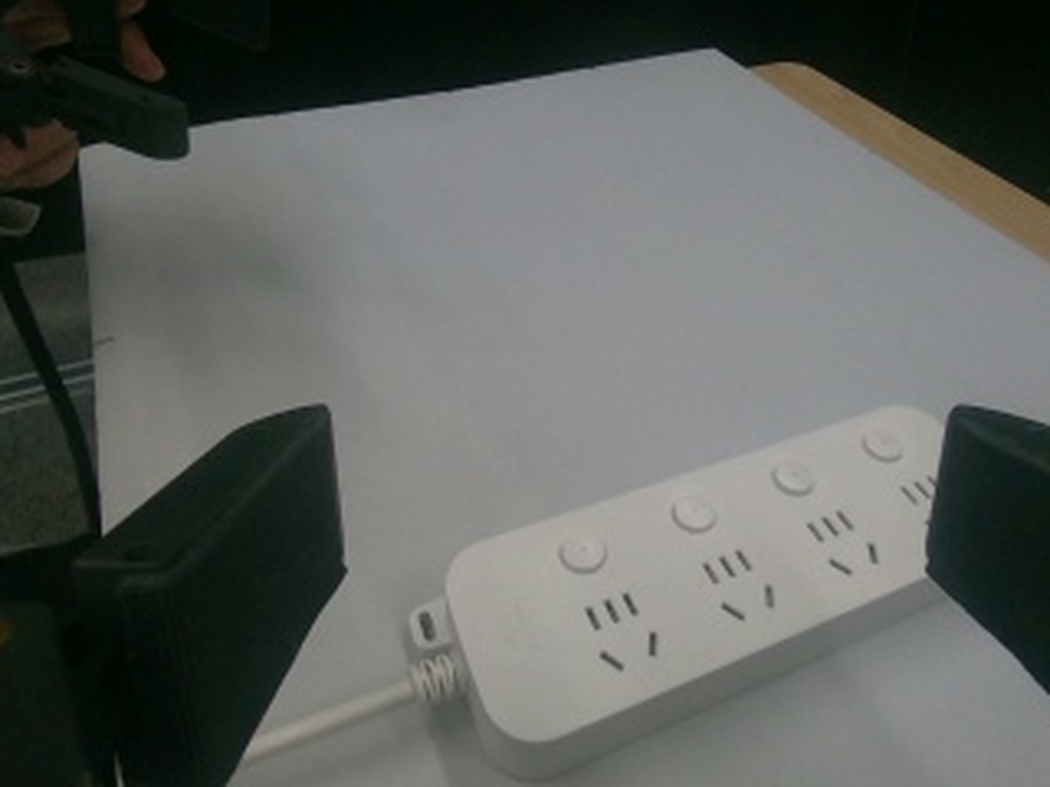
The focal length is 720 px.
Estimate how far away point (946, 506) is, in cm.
9.5
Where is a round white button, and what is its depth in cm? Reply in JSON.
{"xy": [582, 549], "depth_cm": 23.5}
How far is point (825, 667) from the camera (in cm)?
24.7
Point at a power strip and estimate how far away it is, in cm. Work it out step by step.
Position in the image: (638, 605)
Opposite edges: (676, 480), (745, 686)
Apparent size = √((745 − 676)² + (686 − 480)²) = 217 px
Physical size ≈ 7.1 cm
Depth = focal length × physical size ÷ apparent size = 720 × 7.1 ÷ 217 = 23.6 cm
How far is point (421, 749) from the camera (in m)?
0.220
